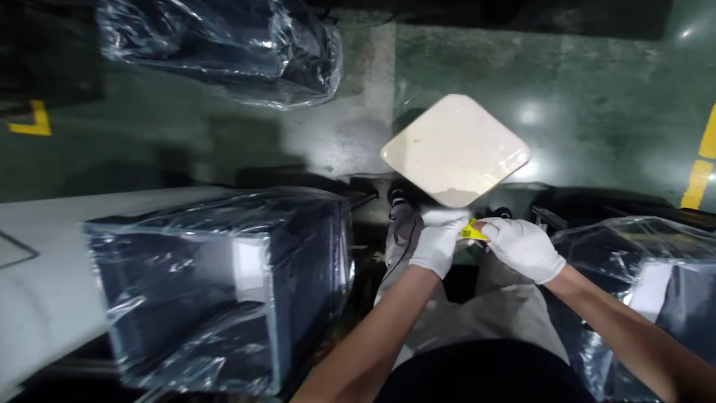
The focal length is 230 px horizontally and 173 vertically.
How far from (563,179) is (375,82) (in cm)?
106.8

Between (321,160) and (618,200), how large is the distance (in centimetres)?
152.2

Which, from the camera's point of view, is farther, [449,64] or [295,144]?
[295,144]

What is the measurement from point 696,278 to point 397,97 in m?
1.36

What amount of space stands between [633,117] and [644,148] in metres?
0.21

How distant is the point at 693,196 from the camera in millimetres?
609

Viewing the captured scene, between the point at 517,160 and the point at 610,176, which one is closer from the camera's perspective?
the point at 517,160

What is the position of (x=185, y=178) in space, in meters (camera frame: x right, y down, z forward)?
(-0.822, -0.179, 1.634)

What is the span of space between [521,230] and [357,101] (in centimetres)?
104.1

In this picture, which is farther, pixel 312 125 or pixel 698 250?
pixel 312 125

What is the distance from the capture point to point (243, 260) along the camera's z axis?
1096 millimetres

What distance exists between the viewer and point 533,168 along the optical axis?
87.1 centimetres

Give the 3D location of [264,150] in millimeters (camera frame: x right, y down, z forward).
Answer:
(-427, -339, 1374)

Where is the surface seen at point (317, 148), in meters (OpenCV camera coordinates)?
(-0.184, -0.340, 1.251)

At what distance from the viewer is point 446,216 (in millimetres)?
1240

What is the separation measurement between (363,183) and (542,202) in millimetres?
922

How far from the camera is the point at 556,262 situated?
10.66 inches

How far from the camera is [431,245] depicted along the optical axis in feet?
1.14

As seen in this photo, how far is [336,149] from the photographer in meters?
1.22

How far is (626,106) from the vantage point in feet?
1.94

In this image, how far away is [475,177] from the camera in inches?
19.87
